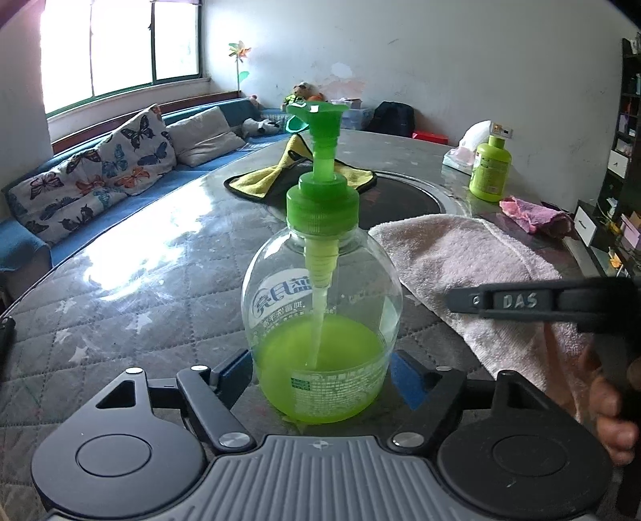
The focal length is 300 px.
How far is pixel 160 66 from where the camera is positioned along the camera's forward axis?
203.1cm

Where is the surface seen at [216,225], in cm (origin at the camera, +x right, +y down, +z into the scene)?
(-14.1, -7.3, 37.5)

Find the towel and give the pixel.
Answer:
[461,257]

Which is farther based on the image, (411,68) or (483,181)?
(411,68)

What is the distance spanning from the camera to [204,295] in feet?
0.857

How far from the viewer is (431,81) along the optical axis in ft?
6.114

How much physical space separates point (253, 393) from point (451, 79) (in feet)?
8.279

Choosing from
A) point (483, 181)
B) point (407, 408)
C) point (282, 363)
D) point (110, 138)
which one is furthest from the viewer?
point (110, 138)

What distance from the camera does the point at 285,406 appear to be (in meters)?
0.159

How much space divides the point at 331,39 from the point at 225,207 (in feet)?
8.193

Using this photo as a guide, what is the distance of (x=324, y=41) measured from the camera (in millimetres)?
1977

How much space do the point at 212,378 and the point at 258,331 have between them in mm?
31

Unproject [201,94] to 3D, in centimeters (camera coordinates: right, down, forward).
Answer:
(-125.9, -194.6, 248.6)

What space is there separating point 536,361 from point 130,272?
385mm

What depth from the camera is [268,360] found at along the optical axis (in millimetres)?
133

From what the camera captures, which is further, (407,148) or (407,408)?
(407,148)

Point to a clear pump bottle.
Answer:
(321, 313)

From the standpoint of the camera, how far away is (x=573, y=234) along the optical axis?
1.150 feet

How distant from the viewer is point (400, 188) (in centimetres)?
50.2
